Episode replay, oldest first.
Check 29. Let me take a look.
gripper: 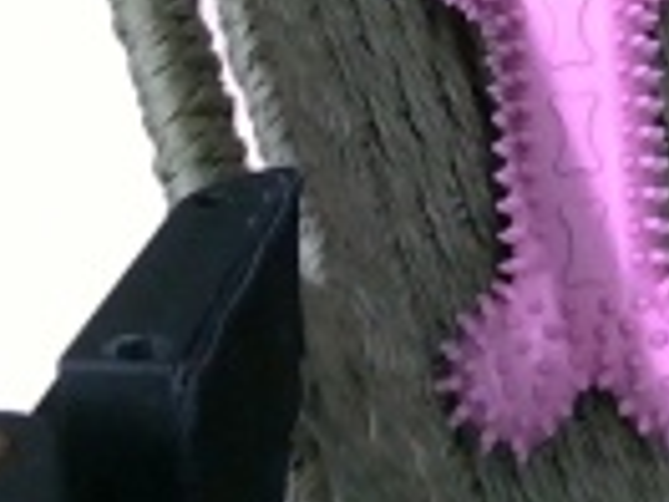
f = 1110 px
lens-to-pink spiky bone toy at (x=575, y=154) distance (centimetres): 20.1
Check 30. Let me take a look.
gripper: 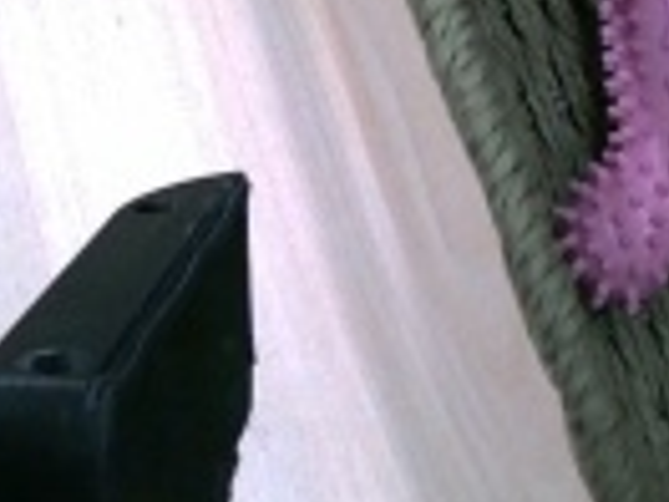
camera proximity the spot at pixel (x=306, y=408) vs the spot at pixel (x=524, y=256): spot at pixel (x=524, y=256)
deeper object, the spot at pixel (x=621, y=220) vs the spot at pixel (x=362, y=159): spot at pixel (x=362, y=159)
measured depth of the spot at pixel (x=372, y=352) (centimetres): 25.9
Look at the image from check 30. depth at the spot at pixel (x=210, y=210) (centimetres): 9.6
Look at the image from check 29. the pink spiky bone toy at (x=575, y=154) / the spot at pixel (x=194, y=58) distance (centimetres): 9.3
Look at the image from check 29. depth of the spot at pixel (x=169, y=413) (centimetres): 7.3
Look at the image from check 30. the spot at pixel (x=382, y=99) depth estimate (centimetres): 26.5
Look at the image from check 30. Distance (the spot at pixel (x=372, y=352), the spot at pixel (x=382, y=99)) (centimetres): 6.0
